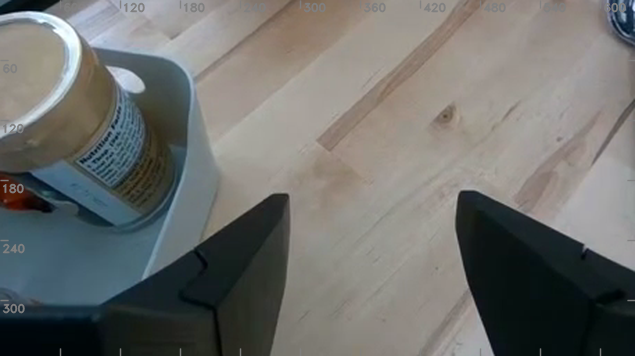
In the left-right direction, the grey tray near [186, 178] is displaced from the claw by 7.6 centimeters left.
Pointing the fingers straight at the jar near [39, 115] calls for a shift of 10.9 centimeters left and 0.9 centimeters up.
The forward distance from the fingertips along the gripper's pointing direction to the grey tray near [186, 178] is 8.5 centimeters.
